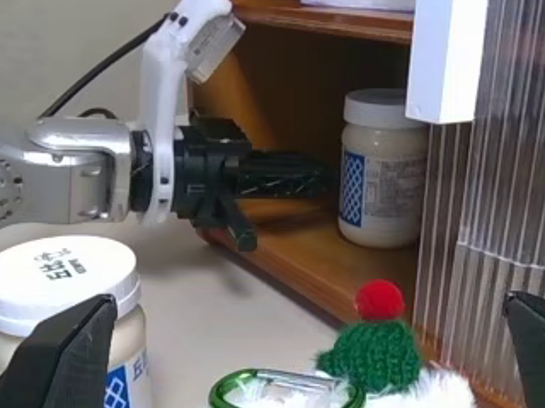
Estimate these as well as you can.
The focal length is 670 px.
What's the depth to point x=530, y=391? 0.099 meters
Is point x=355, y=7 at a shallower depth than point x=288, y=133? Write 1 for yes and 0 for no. 1
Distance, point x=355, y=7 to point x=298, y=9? 0.029 meters
